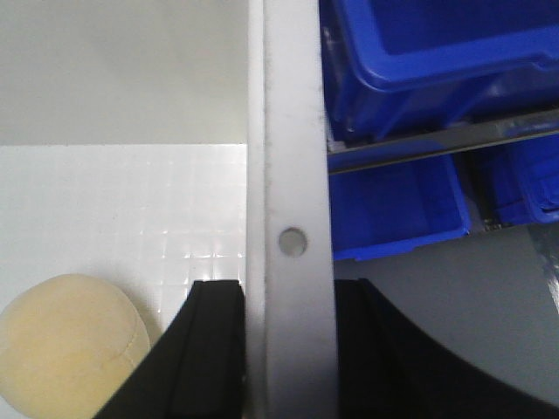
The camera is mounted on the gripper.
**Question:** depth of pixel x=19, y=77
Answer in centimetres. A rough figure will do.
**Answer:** Roughly 30 centimetres.

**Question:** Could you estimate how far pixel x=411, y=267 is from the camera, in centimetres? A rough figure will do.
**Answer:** Roughly 98 centimetres.

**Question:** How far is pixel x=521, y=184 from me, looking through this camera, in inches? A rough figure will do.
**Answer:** Roughly 36 inches.

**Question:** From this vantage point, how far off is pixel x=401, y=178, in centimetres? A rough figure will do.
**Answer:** Roughly 94 centimetres.

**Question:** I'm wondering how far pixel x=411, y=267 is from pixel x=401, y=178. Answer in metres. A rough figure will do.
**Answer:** Roughly 0.21 metres.

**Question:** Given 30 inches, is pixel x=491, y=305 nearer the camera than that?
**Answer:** No.

